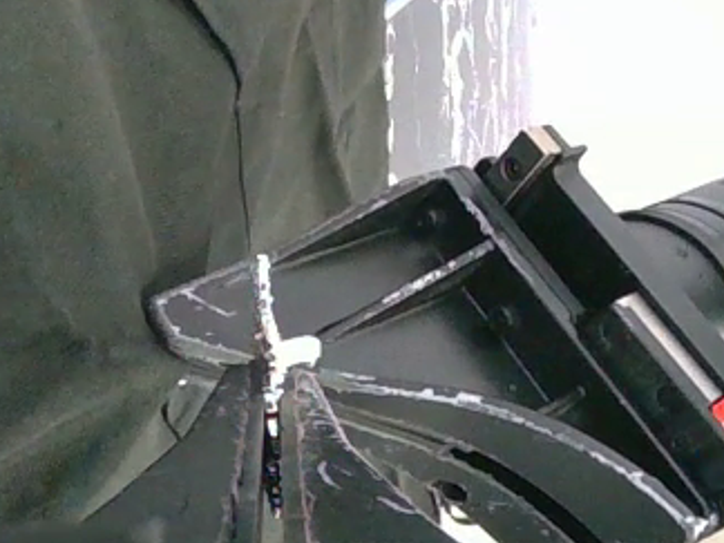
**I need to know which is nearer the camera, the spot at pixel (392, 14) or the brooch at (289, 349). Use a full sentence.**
From the camera's viewpoint, the closer of the spot at pixel (392, 14) and the brooch at (289, 349) is the brooch at (289, 349).

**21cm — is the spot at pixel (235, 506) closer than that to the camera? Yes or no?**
Yes

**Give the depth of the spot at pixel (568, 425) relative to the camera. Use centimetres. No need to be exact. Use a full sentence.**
From where the picture was taken, the spot at pixel (568, 425) is about 19cm away.

